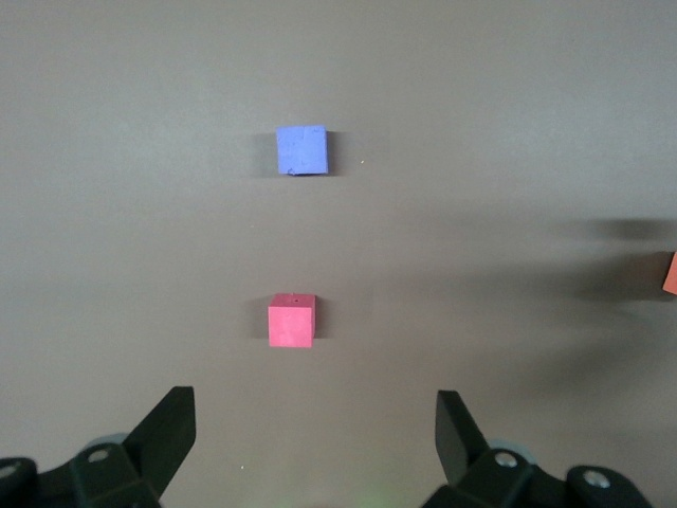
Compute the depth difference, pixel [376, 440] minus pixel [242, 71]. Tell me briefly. Around 0.110 m, I think.
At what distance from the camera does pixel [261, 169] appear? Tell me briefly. Depth: 0.582 m.
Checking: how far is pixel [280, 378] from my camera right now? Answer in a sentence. The camera is 0.645 m from pixel [280, 378].
